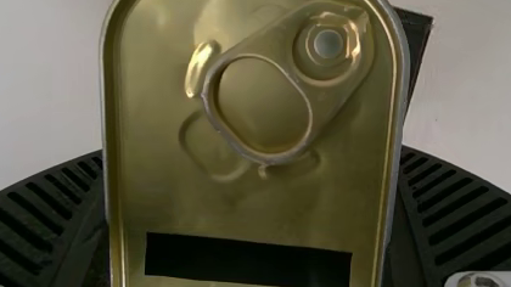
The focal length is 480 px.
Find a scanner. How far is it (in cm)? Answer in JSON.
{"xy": [419, 49], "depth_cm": 21.9}
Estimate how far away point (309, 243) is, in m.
0.096
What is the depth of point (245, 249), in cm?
9.7
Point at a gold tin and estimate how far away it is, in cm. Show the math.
Pixel: (251, 208)
Opposite edges: (106, 187), (396, 187)
Size in the image = 396 − 106 = 290 px
Physical size ≈ 5.8 cm
Distance = focal length × physical size ÷ size in the image = 480 × 5.8 ÷ 290 = 9.6 cm
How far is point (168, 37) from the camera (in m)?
0.092
